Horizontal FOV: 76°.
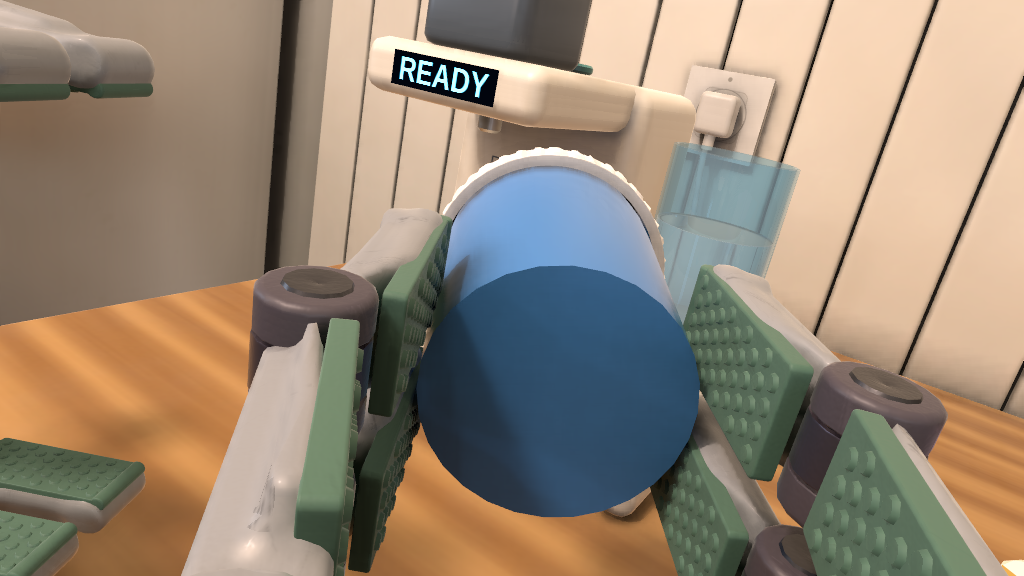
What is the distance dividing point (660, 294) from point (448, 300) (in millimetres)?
39

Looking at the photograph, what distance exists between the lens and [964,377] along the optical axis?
0.587 m

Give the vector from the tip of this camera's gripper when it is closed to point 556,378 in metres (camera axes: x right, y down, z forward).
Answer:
(0.000, -0.003, -0.008)

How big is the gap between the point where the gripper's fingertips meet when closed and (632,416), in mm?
16

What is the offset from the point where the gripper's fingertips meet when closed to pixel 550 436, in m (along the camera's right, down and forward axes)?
(-0.001, 0.009, -0.004)

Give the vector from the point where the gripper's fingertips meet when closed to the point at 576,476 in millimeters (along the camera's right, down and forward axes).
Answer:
(4, 17, -1)

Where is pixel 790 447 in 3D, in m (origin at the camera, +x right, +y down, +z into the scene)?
(0.044, 0.025, 0.104)

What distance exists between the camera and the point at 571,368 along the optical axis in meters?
0.119

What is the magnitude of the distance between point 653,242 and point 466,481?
9.5 cm

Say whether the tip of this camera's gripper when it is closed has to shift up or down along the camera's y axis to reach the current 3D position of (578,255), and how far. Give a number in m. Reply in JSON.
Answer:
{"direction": "up", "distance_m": 0.025}

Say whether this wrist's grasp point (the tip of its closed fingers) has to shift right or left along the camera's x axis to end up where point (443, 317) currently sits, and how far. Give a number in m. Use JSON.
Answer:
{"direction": "left", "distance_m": 0.021}

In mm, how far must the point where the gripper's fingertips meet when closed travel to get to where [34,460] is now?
172

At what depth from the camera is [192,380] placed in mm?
368

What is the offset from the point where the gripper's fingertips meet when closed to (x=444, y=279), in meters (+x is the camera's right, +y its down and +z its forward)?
(-0.023, -0.021, 0.014)

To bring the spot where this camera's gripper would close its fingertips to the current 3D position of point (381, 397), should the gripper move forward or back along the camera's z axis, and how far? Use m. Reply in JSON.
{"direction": "back", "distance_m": 0.031}

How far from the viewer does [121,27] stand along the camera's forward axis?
78.4 centimetres

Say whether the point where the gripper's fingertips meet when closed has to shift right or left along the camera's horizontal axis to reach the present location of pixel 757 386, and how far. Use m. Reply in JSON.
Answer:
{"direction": "right", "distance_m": 0.029}

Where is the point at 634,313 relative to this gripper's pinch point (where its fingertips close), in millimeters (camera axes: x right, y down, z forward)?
(13, -15, -12)

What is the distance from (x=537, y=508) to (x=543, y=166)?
97mm

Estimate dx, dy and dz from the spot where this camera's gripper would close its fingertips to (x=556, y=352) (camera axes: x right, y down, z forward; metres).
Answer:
(-0.001, -0.007, -0.009)
